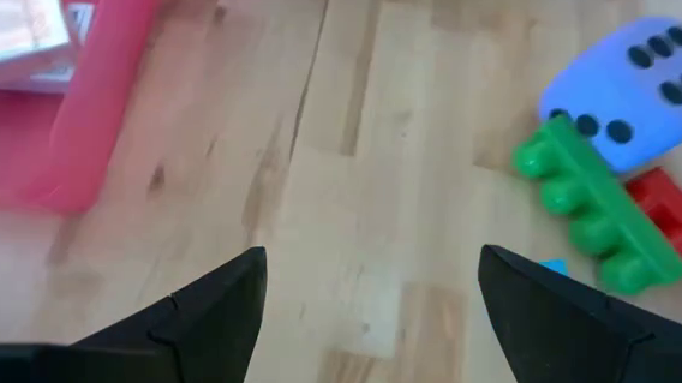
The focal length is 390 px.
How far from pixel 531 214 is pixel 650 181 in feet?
0.261

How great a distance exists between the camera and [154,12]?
305mm

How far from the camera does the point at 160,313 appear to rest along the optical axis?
2.62 inches

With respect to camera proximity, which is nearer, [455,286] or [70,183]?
[70,183]

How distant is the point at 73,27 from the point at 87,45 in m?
0.066

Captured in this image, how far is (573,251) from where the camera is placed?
272mm

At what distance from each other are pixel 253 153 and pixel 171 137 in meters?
0.059

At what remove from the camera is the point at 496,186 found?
0.931 ft

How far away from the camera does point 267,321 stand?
0.236 metres

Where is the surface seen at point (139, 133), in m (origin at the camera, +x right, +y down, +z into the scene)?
(-0.140, -0.040, 0.269)

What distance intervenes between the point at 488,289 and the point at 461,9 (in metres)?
0.311

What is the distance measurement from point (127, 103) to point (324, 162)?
5.79 inches

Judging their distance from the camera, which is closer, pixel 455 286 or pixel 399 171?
pixel 455 286

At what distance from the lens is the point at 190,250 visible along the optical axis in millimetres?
245

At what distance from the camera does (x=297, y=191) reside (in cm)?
26.7

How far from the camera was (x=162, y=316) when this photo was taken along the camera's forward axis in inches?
2.59

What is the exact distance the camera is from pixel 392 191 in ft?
0.900

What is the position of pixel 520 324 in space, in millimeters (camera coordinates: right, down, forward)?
(40, 30, 86)

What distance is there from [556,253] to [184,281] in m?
0.250

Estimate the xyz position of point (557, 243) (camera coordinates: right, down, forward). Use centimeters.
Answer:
(15.3, 3.6, 27.3)

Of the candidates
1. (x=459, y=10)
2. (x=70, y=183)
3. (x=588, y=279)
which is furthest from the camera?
(x=459, y=10)

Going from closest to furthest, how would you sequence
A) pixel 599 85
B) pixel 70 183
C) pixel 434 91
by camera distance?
pixel 70 183, pixel 599 85, pixel 434 91
